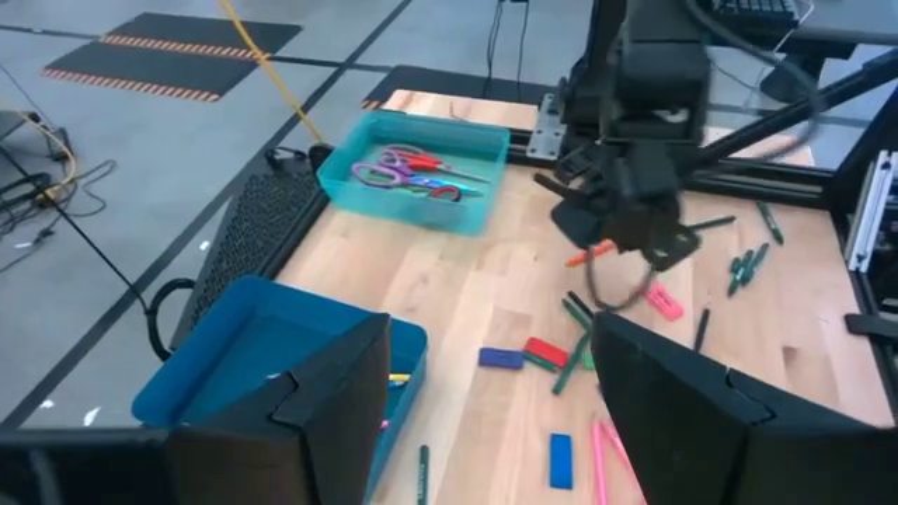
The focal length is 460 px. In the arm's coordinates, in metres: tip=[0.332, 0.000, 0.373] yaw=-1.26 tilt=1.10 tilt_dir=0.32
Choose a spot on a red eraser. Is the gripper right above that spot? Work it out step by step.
Red eraser: at (538, 345)
Going straight down, the gripper lands: below the image
Error right in the image ≈ 0.082 m
Error up in the image ≈ 0.226 m
Image right, in the arm's axes = (cos(yaw), sin(yaw)) = (cos(-1.26), sin(-1.26)) = (0.306, -0.952)
Image up, in the arm's axes = (-sin(yaw), cos(yaw)) = (0.952, 0.306)
Move = error right × image right + error up × image up = 0.082 × (0.306, -0.952) + 0.226 × (0.952, 0.306) = (0.240, -0.009) m
Goal = tip + move = (0.332, 0.000) + (0.240, -0.009) = (0.572, -0.009) m
Length of the move = √(0.240² + (-0.009)²) = 0.240 m
Lined up (within 0.02 m)? 0.240 ≥ 0.02, so no
